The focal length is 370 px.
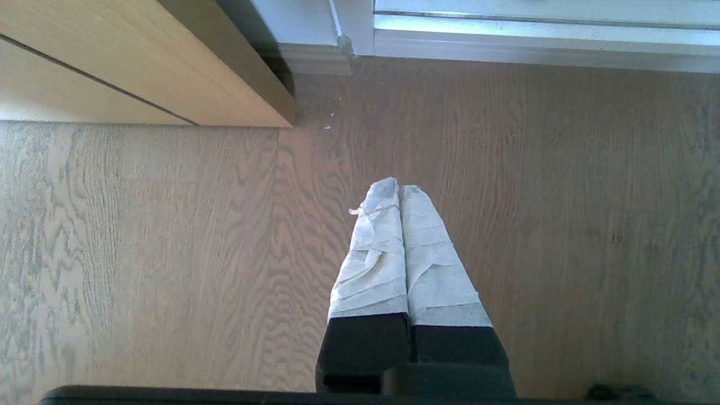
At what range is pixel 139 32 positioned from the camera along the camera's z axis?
0.262m

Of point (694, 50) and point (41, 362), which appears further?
point (41, 362)

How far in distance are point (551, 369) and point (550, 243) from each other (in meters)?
0.200

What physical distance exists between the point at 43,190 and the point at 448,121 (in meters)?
0.692

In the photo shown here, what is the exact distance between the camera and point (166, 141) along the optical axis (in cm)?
60.3

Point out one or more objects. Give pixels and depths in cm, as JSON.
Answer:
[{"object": "wooden floor", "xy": [140, 253], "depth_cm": 60.9}]

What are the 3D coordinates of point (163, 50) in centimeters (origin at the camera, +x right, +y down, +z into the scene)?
(-16.0, -12.9, 29.3)

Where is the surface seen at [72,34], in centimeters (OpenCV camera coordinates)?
(-21.5, -13.1, 26.9)

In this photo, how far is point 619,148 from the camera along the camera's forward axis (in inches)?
22.55

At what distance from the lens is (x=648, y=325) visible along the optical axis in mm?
570

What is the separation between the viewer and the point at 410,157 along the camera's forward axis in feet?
1.933

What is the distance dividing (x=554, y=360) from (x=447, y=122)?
16.37 inches

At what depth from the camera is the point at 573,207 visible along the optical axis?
0.576 metres

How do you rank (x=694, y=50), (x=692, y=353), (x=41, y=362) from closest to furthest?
(x=694, y=50) → (x=692, y=353) → (x=41, y=362)

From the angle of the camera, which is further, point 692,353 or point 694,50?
point 692,353

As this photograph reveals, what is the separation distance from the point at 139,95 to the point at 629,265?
0.733 m

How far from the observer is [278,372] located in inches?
23.59

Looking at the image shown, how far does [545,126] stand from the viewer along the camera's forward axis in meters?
0.579
